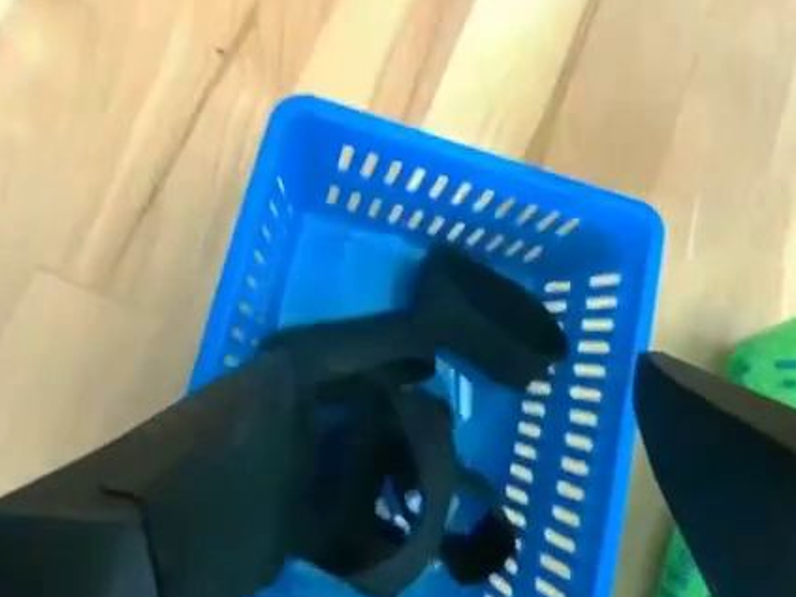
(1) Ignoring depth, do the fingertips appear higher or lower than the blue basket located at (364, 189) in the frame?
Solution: lower
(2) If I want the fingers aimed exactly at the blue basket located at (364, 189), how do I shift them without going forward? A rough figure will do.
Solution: left 23mm, then up 13mm
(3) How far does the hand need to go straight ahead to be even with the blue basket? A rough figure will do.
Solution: 88mm
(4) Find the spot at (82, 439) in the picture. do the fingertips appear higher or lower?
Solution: higher
